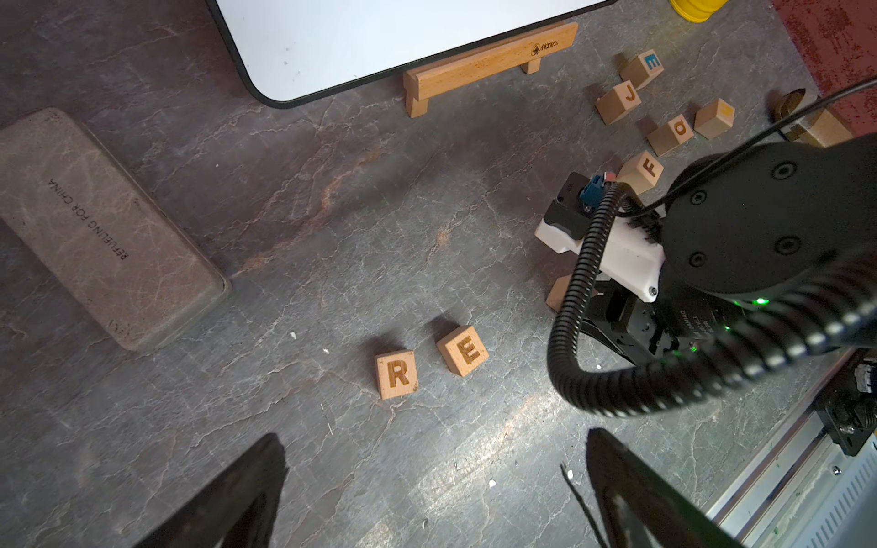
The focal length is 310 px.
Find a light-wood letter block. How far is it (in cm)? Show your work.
Position in the image: (461, 347)
Endpoints: (452, 331), (473, 369)
Apparent span = sqrt((473 - 452)^2 + (369 - 331)^2) = 43 px
Actual span ≈ 3.5 cm
Depth = focal length * actual span / apparent span = 310 * 3.5 / 43 = 25.2 cm
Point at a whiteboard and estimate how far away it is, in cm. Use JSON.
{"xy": [309, 48], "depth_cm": 21.4}
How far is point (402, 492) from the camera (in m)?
0.25
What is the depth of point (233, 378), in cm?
23.7
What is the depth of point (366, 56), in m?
0.24
